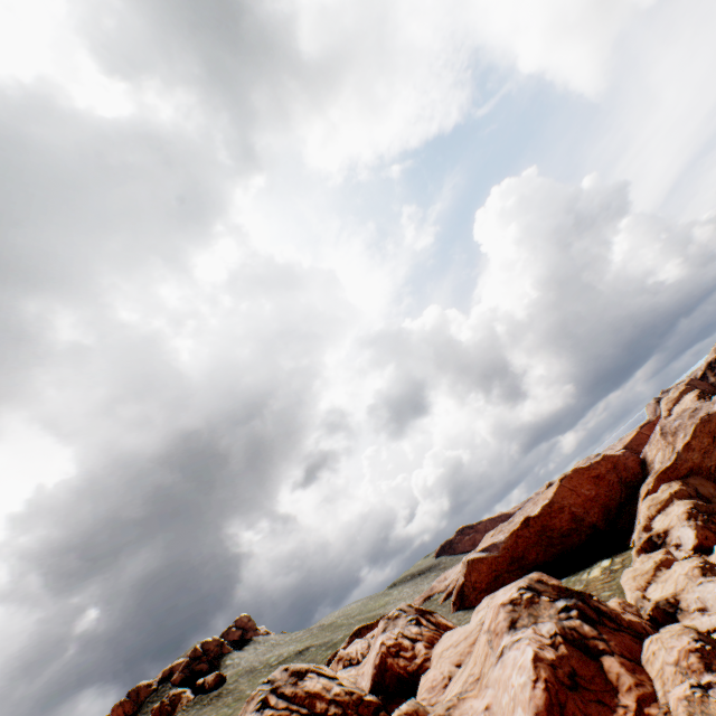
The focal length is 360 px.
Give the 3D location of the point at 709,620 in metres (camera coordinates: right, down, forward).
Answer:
(21.81, 16.26, 22.19)

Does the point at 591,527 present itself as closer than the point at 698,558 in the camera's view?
No

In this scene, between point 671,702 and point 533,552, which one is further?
point 533,552

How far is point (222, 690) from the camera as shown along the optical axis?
6178 cm

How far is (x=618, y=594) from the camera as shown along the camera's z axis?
3406 cm

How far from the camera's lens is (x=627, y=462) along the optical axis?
63812 millimetres

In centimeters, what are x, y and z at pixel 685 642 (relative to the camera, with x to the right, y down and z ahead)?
(1617, 1407, 1769)

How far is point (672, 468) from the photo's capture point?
140ft

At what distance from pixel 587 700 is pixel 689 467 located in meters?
37.8

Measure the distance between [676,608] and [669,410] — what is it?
6376cm

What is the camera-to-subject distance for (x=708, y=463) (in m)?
41.5

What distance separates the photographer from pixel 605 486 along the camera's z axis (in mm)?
58969

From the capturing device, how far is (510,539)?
5406cm

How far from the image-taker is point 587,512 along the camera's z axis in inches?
2167

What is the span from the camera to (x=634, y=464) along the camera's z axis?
63.7 metres

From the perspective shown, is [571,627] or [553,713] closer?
[553,713]

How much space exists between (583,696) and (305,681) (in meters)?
28.5

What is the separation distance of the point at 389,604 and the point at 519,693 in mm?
67753

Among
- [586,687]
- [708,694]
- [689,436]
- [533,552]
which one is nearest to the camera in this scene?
[708,694]

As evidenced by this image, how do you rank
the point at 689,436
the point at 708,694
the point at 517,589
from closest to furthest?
the point at 708,694
the point at 517,589
the point at 689,436

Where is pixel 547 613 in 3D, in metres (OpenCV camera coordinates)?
(12.21, 16.46, 23.05)

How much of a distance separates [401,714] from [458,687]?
4887mm

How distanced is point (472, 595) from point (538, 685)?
4141 cm
